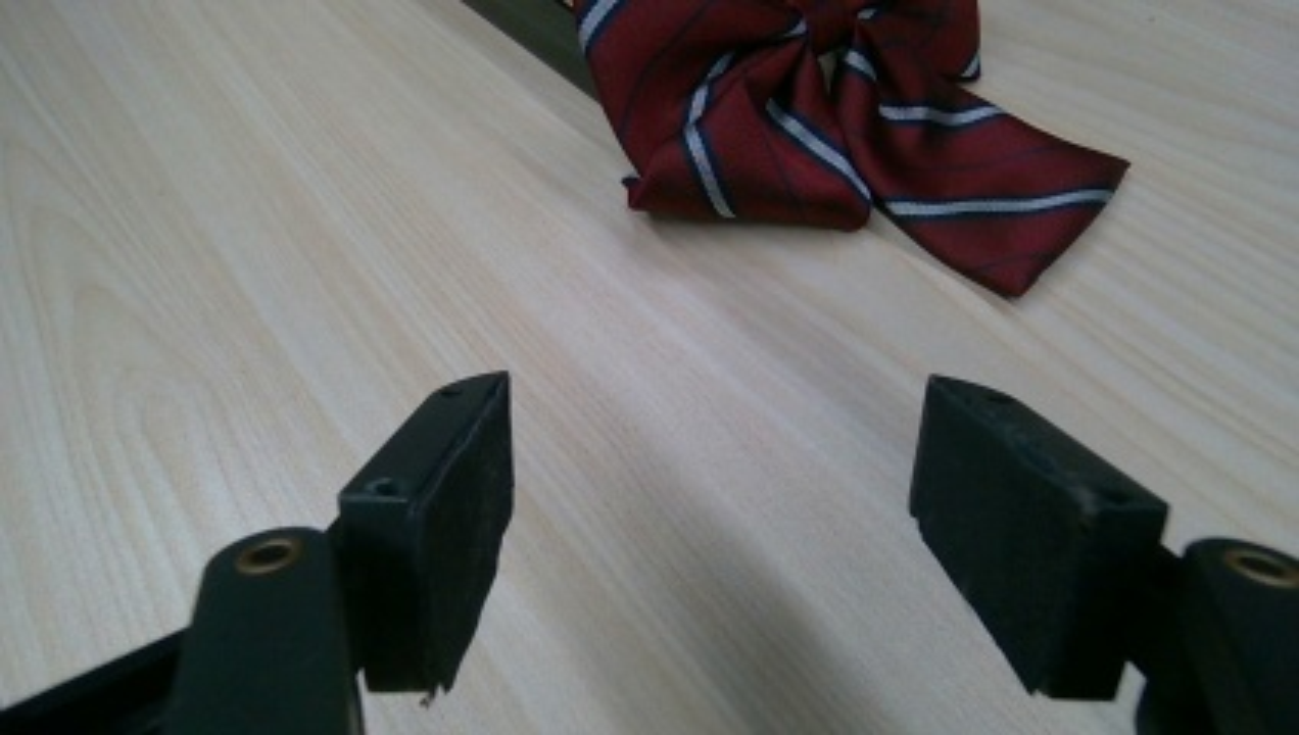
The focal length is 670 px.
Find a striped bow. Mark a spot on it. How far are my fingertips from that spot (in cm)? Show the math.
Where the fingertips would meet: at (701, 406), depth: about 11.2 cm
Striped bow: at (761, 142), depth: about 17.6 cm
Forward = object depth - fingertip depth = 17.6 - 11.2 = 6.4 cm
Right of the fingertips: about 2.1 cm
Down from the fingertips: about -6.6 cm
Distance = sqrt(forward^2 + right^2 + down^2) = sqrt(6.4^2 + 2.1^2 + (-6.6)^2) = 9.4 cm
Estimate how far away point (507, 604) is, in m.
0.148
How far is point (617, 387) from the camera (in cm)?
17.1
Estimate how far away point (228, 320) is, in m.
0.189
